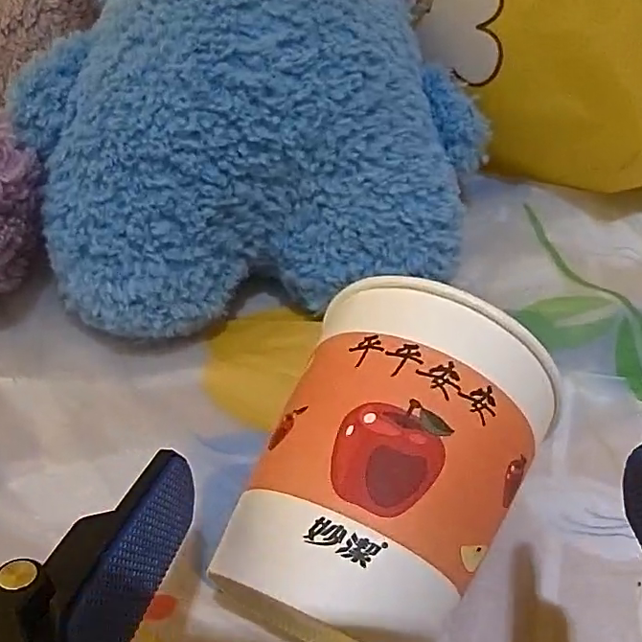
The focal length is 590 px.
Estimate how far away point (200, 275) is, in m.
0.189
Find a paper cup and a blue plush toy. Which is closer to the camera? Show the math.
Paper cup: at (402, 448), depth: about 11.6 cm
Blue plush toy: at (248, 111), depth: about 18.5 cm
Comparison: 11.6 < 18.5
Closer: paper cup
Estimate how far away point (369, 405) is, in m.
0.121
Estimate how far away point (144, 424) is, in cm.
17.3
